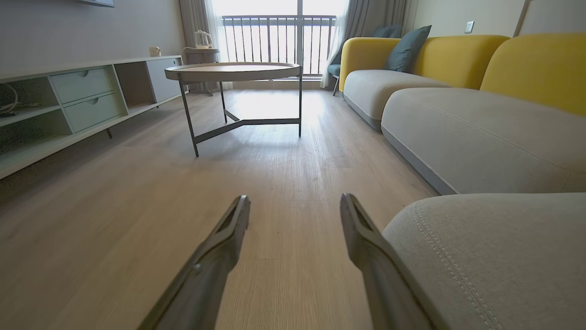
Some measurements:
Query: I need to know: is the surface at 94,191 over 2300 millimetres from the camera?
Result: Nope.
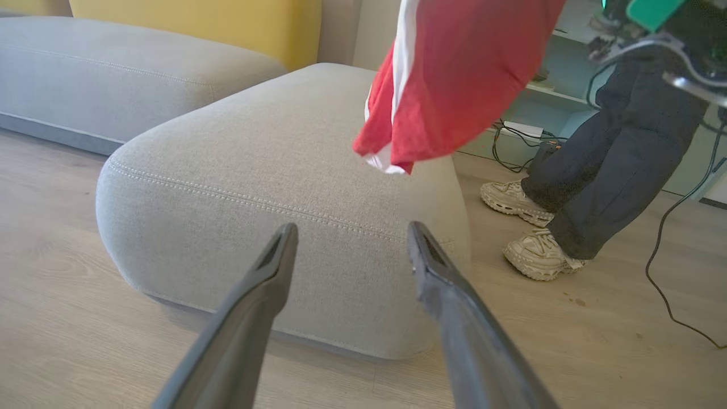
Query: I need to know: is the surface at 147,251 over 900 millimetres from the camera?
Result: Nope.
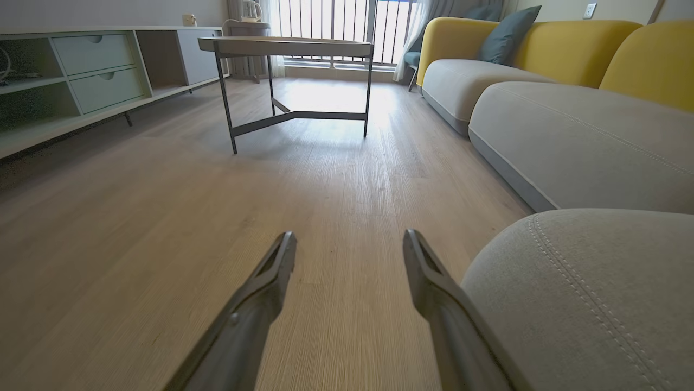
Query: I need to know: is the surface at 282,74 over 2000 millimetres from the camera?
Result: Yep.
